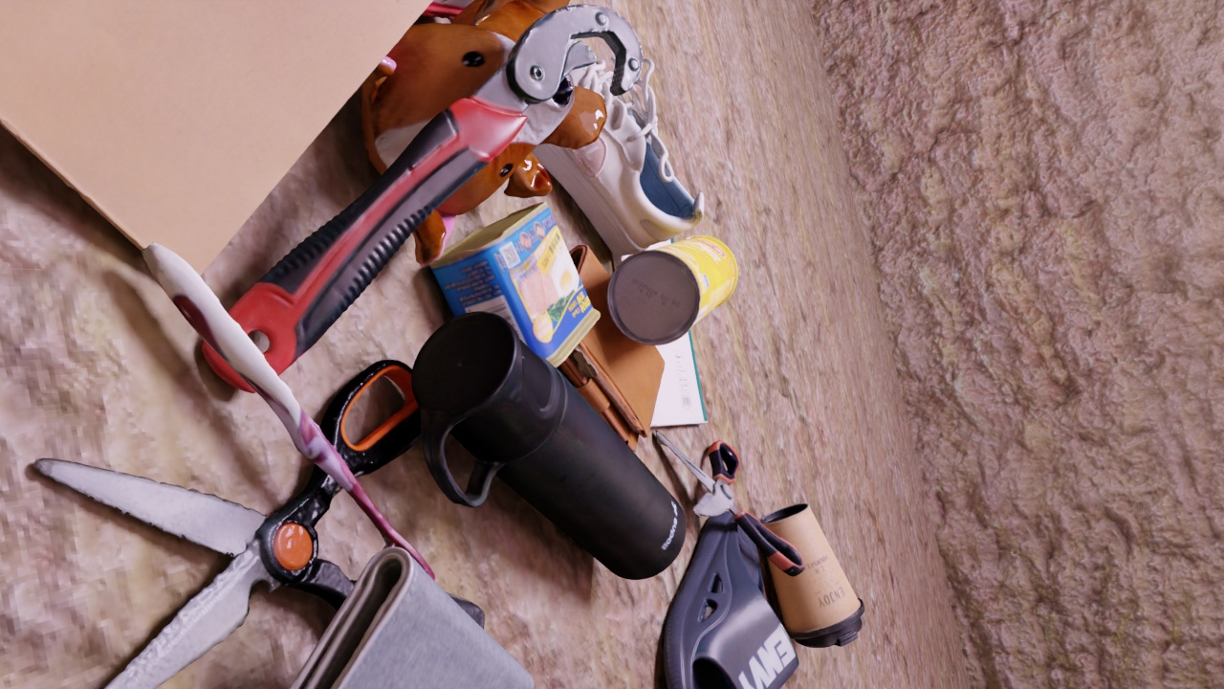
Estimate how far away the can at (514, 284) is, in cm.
54.1
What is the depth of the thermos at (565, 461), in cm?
51.4
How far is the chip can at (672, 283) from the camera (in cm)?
72.1
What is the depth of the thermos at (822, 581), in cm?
95.7
